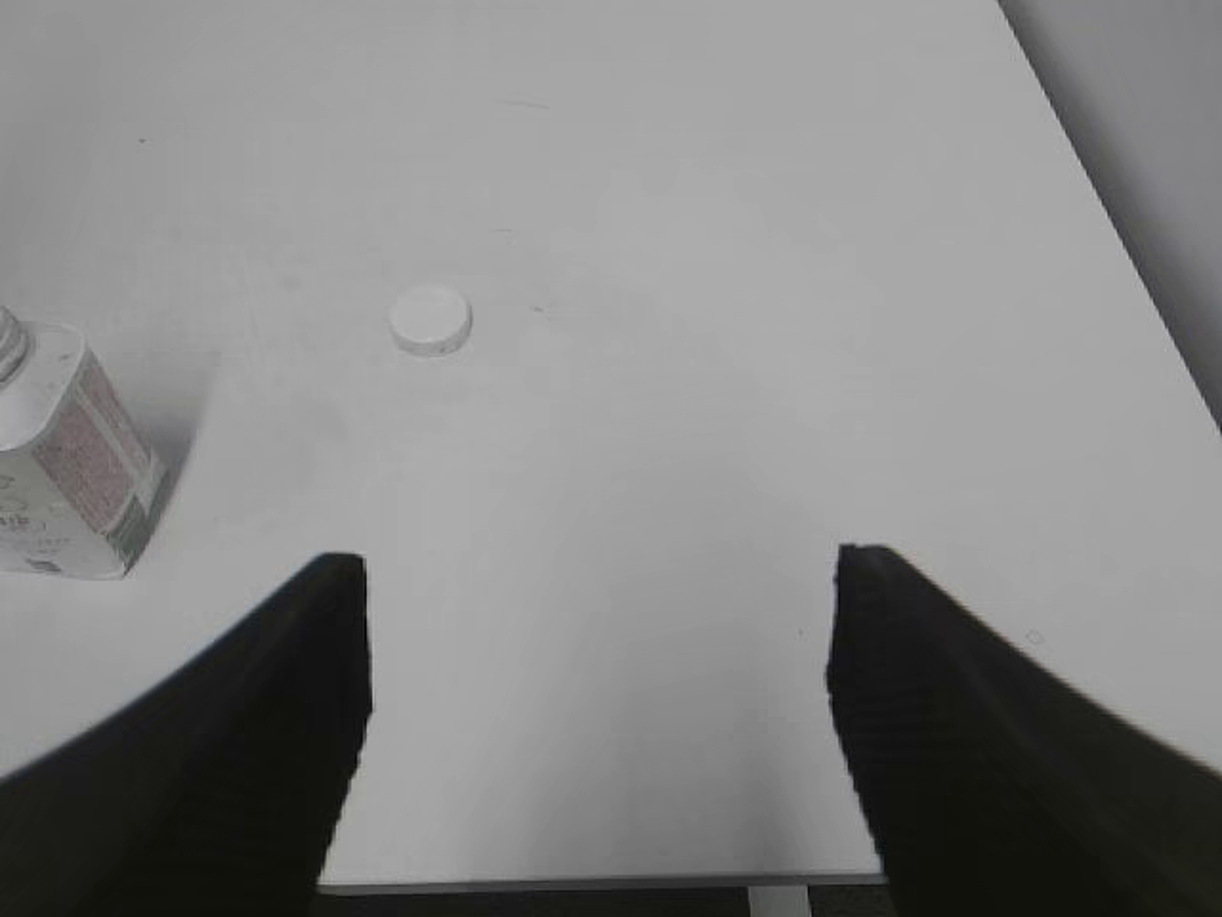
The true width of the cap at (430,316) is 0.040 metres.
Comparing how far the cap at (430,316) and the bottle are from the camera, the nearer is the bottle.
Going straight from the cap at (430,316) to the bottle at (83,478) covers 0.175 metres.
